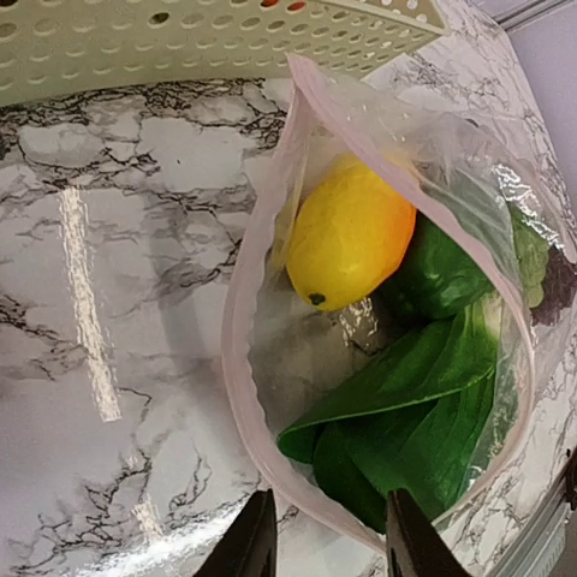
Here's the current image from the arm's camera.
Input: Gripper fixed: must the bag located at (x=289, y=351) move left to align with it? Write 1 for yes and 0 for no.
Output: 0
Input: Is the yellow fruit located at (x=352, y=228) more than 50 mm from the gripper's fingertips in a straight line? Write 1 for yes and 0 for no.
Output: 1
Input: As seen in the frame, should the bag located at (x=289, y=351) be carried up or down to reach the yellow fruit located at (x=352, y=228)?
Output: up
